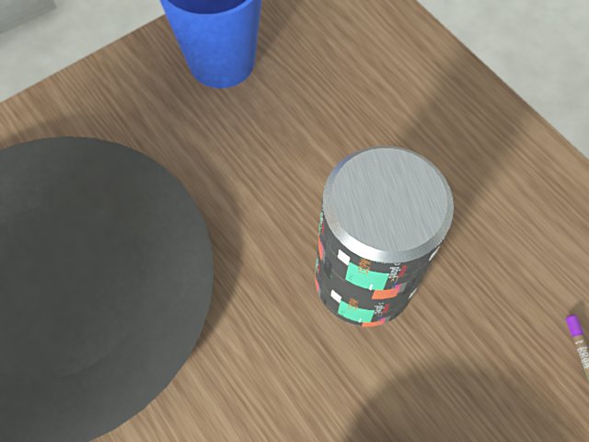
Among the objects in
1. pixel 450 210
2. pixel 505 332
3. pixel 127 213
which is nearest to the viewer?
pixel 450 210

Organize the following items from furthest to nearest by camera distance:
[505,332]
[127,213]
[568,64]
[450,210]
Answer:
[568,64], [127,213], [505,332], [450,210]

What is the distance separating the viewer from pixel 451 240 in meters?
0.444

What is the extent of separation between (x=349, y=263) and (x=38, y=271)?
0.223 m

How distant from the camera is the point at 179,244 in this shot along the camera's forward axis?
0.428 metres

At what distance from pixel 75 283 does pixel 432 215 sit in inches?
9.56

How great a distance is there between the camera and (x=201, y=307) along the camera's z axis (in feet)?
1.331

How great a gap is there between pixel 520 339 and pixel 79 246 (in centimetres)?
29.9

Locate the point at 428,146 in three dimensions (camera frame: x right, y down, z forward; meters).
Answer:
(0.099, -0.055, 0.476)

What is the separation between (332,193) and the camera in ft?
1.055

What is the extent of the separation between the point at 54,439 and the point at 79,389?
0.106 feet

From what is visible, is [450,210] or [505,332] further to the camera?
[505,332]

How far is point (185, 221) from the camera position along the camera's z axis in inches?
17.03

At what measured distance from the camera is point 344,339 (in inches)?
16.32

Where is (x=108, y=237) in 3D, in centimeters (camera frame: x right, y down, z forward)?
(-12.7, 1.1, 44.0)

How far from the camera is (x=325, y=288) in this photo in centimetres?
39.3

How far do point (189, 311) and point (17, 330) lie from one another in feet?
0.366

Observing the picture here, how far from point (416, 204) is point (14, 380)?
0.883 feet

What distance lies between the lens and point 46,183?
0.451m

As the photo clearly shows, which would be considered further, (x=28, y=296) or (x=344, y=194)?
(x=28, y=296)

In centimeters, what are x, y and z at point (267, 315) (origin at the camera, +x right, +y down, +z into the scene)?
(-1.8, 6.2, 42.1)

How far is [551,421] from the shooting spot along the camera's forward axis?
0.394 m

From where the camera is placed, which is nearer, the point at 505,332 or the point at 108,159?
the point at 505,332
